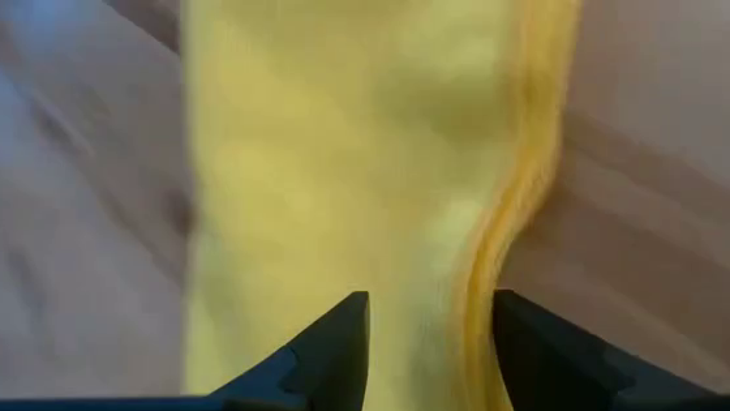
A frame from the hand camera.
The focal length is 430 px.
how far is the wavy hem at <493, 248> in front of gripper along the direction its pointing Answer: 15 millimeters.
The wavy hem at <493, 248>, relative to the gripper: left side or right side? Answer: Right.
